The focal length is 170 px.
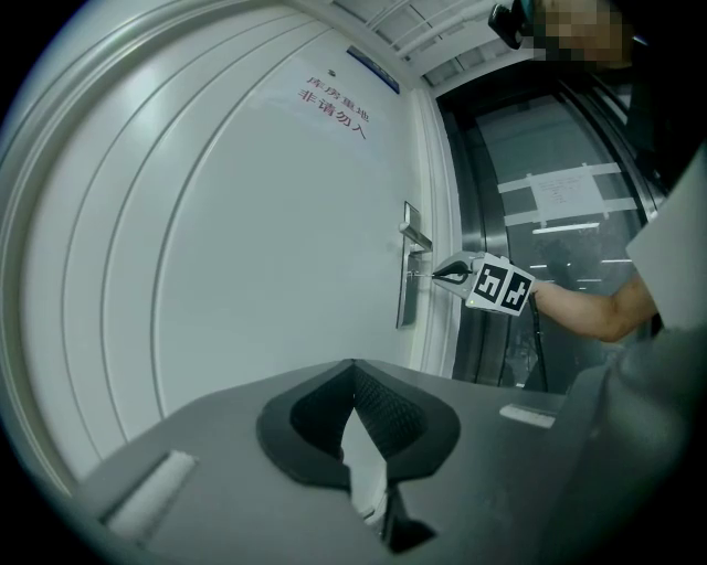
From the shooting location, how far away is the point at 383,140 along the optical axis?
0.37m

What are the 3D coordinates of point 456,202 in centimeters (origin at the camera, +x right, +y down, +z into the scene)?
(42.6, -32.2, 58.9)

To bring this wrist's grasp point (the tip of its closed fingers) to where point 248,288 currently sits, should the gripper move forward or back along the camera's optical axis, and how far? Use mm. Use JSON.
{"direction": "forward", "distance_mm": 84}

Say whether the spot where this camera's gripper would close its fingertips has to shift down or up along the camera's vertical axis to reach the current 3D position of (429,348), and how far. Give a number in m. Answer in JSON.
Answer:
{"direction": "down", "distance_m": 0.125}

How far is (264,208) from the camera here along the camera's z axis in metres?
0.21

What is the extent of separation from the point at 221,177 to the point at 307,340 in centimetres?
26.6

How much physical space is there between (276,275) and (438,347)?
430 millimetres

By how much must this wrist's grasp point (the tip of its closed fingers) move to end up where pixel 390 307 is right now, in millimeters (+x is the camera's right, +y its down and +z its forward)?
(73, 7, 248)

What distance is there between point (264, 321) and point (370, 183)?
13.27 inches

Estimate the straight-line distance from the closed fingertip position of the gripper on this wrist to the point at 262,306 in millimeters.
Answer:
162

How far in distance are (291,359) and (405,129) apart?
0.74 m

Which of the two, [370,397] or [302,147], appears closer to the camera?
[370,397]

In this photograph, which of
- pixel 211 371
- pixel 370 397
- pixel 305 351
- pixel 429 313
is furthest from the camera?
pixel 429 313

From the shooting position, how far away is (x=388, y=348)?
0.35 metres

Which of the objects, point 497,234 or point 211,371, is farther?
point 497,234

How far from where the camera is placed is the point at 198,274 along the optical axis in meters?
0.16

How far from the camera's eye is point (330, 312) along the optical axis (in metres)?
0.27

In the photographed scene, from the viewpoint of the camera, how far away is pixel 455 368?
1.823 ft

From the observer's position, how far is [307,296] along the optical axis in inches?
9.65

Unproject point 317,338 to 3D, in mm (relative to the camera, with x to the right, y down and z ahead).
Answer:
(-57, 92, 251)

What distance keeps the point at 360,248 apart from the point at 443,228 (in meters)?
0.30

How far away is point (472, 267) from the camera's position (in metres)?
0.25

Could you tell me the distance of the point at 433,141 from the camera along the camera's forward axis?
0.50m

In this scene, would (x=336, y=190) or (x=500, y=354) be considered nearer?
(x=336, y=190)

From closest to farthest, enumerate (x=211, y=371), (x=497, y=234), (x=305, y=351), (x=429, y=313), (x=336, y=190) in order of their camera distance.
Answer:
(x=211, y=371) < (x=305, y=351) < (x=336, y=190) < (x=429, y=313) < (x=497, y=234)

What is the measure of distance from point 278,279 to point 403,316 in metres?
0.28

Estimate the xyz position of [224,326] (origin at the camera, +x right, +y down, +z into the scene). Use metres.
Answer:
(-0.161, 0.058, 0.174)
